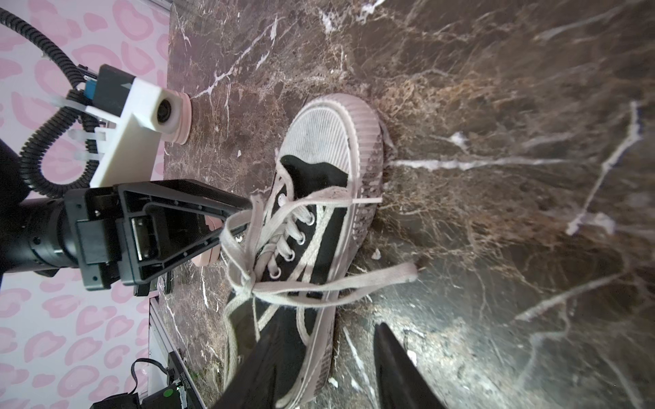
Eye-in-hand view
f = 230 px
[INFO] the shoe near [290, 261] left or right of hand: Left.
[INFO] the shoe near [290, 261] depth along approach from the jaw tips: 7 centimetres.
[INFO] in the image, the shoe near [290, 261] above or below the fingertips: Above.
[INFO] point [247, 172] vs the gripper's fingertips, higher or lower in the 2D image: Higher.
